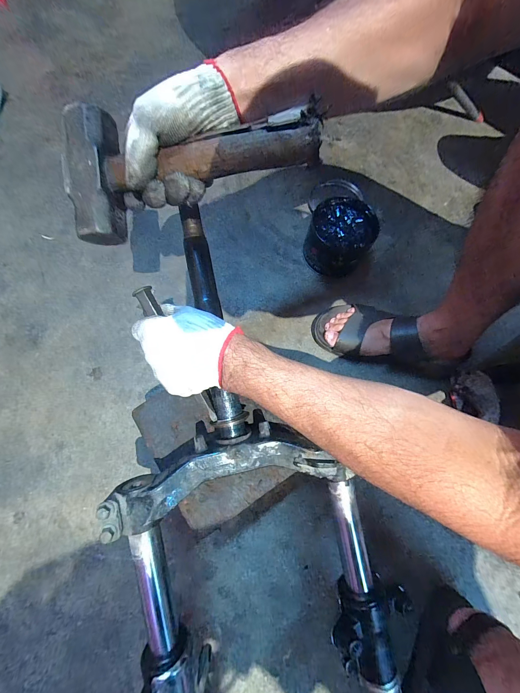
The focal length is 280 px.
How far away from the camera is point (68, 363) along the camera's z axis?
1.673 ft

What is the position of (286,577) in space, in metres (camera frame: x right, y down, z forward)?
(0.040, 0.352, 0.427)

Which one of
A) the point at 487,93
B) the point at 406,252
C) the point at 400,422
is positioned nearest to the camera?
the point at 400,422

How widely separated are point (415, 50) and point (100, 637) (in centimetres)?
79.2

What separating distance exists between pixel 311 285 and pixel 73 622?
666 mm

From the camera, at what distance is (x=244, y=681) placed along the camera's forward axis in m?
0.390

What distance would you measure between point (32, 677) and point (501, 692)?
58.3 cm

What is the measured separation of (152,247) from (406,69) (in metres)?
0.481

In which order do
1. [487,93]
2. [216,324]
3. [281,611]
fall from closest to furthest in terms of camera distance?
[216,324]
[281,611]
[487,93]

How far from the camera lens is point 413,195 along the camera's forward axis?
685 mm

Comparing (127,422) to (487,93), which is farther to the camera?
(487,93)

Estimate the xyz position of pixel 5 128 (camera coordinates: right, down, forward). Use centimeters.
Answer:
(-63.4, -54.2, 69.8)

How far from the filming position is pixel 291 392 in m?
0.239

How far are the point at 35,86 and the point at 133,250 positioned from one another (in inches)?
25.58

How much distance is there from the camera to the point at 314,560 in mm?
436

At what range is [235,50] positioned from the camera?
9.19 inches

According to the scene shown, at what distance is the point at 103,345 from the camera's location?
20.67 inches

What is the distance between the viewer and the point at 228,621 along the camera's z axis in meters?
0.410

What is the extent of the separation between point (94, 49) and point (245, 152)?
104.7 centimetres

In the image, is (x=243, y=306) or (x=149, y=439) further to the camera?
(x=243, y=306)

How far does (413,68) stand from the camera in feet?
0.888

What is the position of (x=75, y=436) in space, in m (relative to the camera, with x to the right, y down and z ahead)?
(-0.311, 0.151, 0.472)

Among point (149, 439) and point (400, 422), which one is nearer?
point (400, 422)
